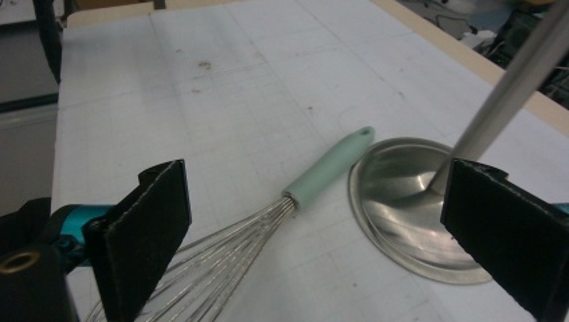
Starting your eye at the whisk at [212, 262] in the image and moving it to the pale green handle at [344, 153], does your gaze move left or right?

Right.

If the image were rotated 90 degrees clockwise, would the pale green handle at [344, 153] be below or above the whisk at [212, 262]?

Below.

